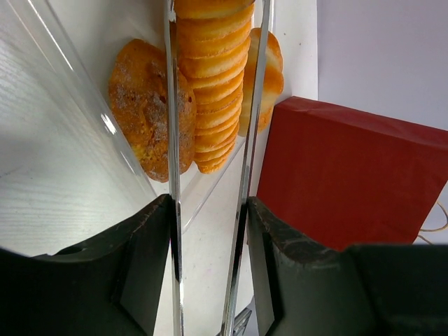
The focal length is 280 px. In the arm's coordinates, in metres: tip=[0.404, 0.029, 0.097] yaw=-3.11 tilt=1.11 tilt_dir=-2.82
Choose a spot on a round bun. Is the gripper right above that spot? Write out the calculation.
Round bun: at (270, 70)
Going straight down, the gripper lands at: (103, 163)
Error right in the image ≈ 0.148 m
Error up in the image ≈ 0.029 m
Image right, in the arm's axes = (cos(yaw), sin(yaw)) = (cos(-3.11), sin(-3.11)) = (-1.000, -0.032)
Image up, in the arm's axes = (-sin(yaw), cos(yaw)) = (0.032, -1.000)
Move = error right × image right + error up × image up = 0.148 × (-1.000, -0.032) + 0.029 × (0.032, -1.000) = (-0.147, -0.034) m
Target = tip + move = (0.404, 0.029) + (-0.147, -0.034) = (0.257, -0.005) m
Length of the move = √((-0.147)² + (-0.034)²) = 0.151 m
Lined up (within 0.02 m)? 0.151 ≥ 0.02, so no
